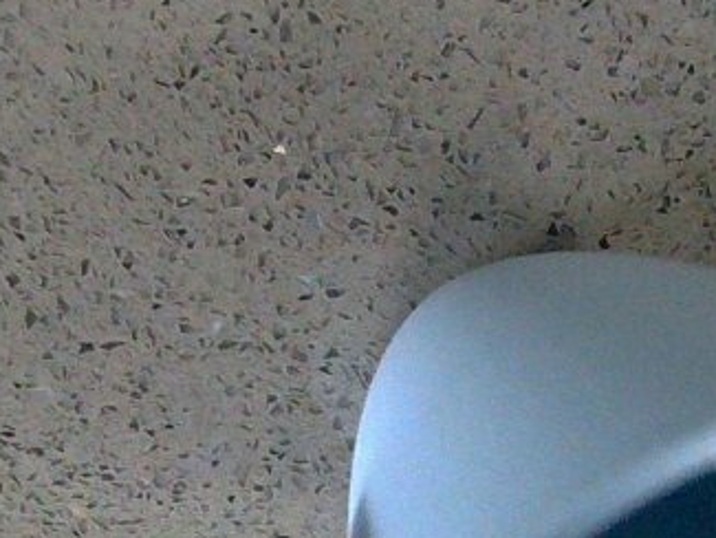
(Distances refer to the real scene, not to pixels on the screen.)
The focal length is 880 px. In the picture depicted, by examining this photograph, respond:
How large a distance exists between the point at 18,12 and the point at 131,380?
0.070 meters

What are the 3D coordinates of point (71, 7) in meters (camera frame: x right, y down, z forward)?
(-0.052, -0.047, 0.160)

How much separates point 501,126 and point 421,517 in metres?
0.097

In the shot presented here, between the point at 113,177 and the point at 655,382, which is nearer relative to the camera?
the point at 655,382

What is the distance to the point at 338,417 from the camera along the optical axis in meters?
0.170

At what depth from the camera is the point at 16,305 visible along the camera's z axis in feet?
0.533

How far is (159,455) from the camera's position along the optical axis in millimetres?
167

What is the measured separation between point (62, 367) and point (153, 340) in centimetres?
1.8

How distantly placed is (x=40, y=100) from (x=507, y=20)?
0.281 ft

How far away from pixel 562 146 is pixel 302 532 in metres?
0.088

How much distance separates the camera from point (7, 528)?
0.165 m

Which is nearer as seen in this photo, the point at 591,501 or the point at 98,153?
the point at 591,501

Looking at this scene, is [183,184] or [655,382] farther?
[183,184]

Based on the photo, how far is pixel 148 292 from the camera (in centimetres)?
16.5

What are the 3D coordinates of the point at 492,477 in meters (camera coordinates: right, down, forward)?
(0.013, 0.020, 0.083)

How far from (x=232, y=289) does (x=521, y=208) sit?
0.183ft

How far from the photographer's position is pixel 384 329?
0.170 metres

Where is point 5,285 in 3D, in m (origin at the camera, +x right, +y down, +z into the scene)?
(-0.067, 0.003, 0.162)

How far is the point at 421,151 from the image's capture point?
0.550ft

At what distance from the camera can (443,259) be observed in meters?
0.169

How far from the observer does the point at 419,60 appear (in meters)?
0.167
